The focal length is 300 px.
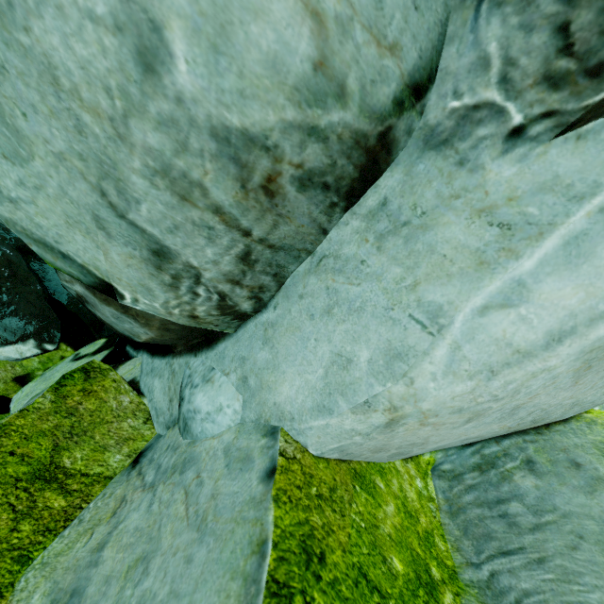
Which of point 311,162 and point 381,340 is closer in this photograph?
point 311,162

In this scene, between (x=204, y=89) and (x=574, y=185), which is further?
(x=574, y=185)

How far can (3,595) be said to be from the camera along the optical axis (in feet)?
3.32

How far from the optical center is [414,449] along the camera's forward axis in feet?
3.94

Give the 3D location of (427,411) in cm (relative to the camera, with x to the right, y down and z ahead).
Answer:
(36, 32, 87)

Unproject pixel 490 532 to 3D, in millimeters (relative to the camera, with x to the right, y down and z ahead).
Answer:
(755, 925, 1211)

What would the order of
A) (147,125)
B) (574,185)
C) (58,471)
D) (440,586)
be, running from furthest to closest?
(58,471) > (440,586) > (574,185) > (147,125)

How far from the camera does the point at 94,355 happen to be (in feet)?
11.3

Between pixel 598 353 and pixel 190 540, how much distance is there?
1.27 metres

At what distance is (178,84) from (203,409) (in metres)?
1.13

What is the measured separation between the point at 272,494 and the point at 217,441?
1.37ft

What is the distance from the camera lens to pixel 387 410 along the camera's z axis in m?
0.88

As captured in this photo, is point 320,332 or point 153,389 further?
point 153,389

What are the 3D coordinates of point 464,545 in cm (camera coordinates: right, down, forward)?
(65, 98, 121)

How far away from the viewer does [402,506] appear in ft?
3.97

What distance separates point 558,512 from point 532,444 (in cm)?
28

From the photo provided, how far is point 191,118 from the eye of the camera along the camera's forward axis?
1.95 feet

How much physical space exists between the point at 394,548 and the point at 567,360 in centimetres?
81

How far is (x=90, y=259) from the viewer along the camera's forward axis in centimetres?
91

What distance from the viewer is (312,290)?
104cm

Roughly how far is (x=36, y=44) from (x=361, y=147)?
696 mm

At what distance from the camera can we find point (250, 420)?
1.16 m

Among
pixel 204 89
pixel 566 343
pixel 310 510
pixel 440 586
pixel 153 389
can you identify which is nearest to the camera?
pixel 204 89
